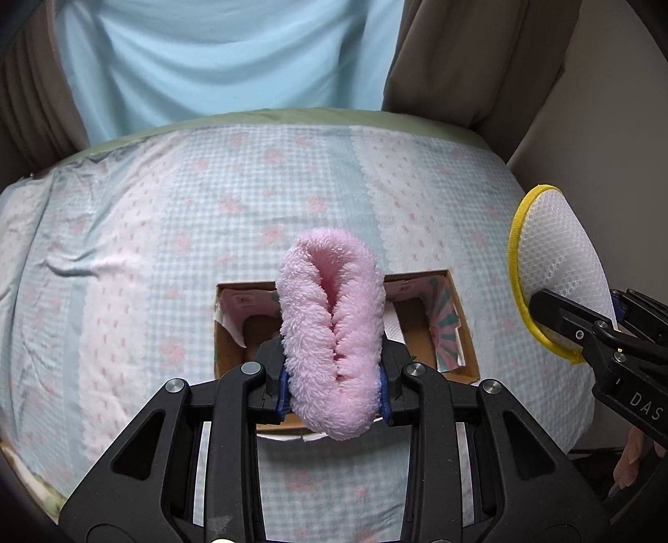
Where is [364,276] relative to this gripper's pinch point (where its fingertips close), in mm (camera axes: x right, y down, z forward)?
(11, -28, -36)

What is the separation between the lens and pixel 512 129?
709 millimetres

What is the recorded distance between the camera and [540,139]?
0.645 m

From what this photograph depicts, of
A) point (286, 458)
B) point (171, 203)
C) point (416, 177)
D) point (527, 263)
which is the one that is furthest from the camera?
point (416, 177)

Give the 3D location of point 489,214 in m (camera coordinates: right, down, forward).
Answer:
(0.380, -0.104, 0.549)

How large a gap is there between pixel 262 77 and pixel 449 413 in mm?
990

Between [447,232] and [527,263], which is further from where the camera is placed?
[447,232]

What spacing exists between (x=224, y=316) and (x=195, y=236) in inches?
8.46

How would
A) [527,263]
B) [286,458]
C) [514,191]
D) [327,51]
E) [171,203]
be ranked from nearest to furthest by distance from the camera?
[527,263] < [286,458] < [171,203] < [514,191] < [327,51]

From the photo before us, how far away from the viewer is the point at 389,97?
0.712 meters

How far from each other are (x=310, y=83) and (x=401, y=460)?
1.078 meters

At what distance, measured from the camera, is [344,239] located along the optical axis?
3.89 inches

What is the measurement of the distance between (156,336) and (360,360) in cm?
39.4

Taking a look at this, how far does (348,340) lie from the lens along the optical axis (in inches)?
3.30

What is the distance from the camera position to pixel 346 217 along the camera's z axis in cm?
48.4

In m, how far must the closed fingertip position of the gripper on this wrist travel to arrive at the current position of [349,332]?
0.046

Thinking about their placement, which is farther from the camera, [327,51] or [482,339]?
[327,51]

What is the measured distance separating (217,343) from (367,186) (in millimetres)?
420

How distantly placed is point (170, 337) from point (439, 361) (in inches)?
16.61

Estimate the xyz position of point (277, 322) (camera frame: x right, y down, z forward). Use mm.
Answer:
(-85, 96, 366)

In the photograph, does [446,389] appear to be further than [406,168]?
No

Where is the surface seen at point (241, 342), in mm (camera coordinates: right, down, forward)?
(-126, 115, 318)

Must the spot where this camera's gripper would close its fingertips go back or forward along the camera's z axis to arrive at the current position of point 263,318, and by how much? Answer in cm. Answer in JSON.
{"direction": "forward", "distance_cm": 23.4}

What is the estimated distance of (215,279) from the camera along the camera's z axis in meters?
0.390

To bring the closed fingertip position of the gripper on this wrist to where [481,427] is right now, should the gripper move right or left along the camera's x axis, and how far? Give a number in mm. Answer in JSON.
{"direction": "right", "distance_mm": 46}

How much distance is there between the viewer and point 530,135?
0.685 meters

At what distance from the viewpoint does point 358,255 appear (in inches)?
3.84
